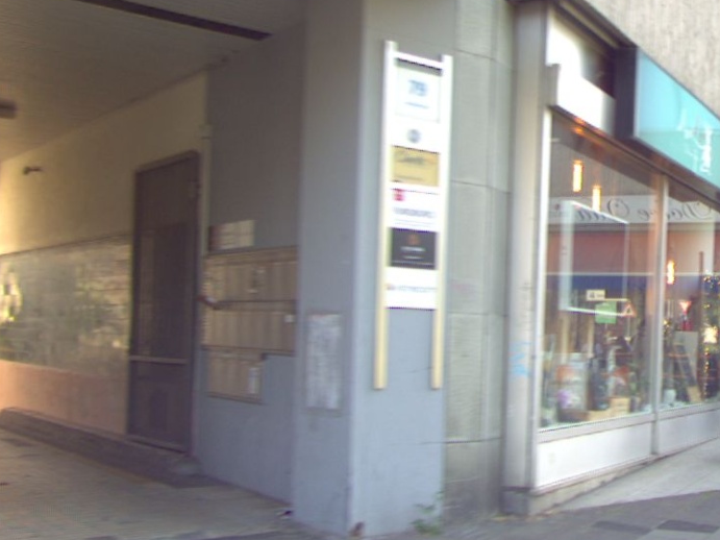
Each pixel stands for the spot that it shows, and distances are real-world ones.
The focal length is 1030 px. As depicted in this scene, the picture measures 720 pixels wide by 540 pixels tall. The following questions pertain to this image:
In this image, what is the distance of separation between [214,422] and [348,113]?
11.5 ft

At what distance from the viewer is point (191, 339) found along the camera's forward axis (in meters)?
9.63

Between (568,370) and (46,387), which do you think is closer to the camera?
(568,370)

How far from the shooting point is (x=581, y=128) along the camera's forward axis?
8.72 m

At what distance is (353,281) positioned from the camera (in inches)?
267

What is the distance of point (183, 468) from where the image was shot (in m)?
9.43

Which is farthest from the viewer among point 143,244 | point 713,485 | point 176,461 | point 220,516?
point 143,244

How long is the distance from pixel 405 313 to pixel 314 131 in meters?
1.38

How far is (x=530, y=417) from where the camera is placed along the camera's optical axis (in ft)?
24.2

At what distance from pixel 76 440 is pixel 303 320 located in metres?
5.51

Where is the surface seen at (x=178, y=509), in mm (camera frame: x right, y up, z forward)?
(-1260, -1637, 7584)

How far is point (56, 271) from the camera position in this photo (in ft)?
45.1

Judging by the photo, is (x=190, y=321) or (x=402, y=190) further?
(x=190, y=321)

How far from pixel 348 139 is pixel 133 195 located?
462cm

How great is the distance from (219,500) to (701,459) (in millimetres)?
4736

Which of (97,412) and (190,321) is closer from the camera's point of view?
(190,321)

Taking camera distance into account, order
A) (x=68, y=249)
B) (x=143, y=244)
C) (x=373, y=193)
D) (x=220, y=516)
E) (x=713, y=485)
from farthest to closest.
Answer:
(x=68, y=249), (x=143, y=244), (x=713, y=485), (x=220, y=516), (x=373, y=193)

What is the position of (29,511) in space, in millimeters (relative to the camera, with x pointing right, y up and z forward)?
(-2182, -1577, 7386)

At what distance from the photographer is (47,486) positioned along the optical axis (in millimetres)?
8523

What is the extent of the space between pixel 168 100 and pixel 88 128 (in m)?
2.58

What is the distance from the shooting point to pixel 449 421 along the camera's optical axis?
7.03 metres

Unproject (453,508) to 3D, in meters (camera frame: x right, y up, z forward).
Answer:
(0.65, -1.58, 7.04)

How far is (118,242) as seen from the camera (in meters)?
11.8
